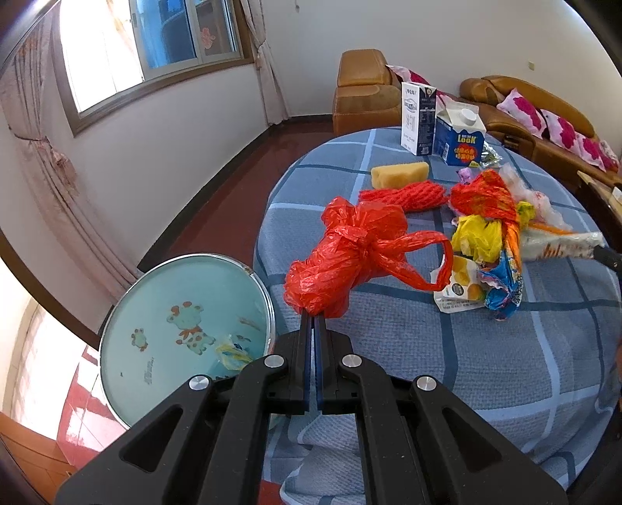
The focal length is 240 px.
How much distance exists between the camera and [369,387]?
0.064 meters

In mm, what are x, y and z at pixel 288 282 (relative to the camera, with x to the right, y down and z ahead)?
(-12, 14, 124)

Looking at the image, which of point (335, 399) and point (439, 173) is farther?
point (439, 173)

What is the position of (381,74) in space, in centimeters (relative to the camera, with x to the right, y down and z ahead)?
(39.3, -100.7, 101.0)

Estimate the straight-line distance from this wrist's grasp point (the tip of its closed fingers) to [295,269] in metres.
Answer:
0.029

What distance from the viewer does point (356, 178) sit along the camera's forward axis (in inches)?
12.83

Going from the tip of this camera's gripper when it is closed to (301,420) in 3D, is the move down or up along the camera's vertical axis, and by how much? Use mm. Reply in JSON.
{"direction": "down", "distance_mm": 85}

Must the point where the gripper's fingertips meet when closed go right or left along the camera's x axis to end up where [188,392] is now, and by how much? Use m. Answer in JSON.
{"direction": "left", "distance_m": 0.038}

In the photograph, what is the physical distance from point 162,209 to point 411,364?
1426 millimetres

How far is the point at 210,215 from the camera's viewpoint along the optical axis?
4.779 feet

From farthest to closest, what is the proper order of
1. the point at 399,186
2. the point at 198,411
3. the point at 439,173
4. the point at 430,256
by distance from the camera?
the point at 439,173
the point at 399,186
the point at 430,256
the point at 198,411

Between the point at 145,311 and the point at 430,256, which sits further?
the point at 145,311

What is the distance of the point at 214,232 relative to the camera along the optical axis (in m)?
1.321

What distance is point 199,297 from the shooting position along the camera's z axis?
30.9 centimetres

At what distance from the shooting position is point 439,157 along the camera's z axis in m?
0.364

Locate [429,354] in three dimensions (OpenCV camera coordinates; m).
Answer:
(0.083, 0.070, 0.144)

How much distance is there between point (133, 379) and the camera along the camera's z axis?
20.7 centimetres

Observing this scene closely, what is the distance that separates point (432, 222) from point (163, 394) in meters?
0.416

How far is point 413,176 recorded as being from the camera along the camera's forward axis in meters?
0.279

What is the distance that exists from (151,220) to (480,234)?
139.8 cm

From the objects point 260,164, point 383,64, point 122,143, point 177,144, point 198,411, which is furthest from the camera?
point 260,164

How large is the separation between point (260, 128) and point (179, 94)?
1.141 m

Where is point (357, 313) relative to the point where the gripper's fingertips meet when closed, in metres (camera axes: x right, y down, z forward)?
(0.035, 0.010, 0.048)

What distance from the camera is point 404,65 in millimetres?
1696

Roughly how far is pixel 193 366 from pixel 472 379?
1.284 ft

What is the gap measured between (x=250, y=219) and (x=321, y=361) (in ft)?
4.446
